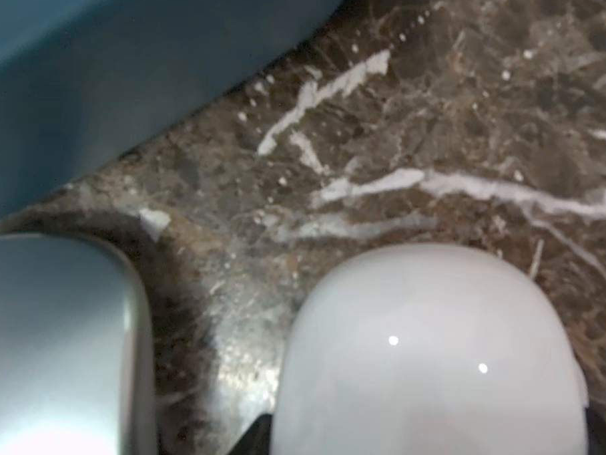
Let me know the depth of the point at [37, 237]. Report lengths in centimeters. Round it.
Approx. 11 centimeters.
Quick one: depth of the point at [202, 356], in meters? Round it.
Approx. 0.12 meters.
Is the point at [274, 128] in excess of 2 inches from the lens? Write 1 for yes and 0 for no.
1
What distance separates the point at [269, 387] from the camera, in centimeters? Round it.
Approx. 12 centimeters.
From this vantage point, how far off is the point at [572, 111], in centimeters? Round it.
Approx. 9 centimeters.
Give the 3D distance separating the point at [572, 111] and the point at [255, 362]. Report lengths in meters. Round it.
Approx. 0.09 meters.
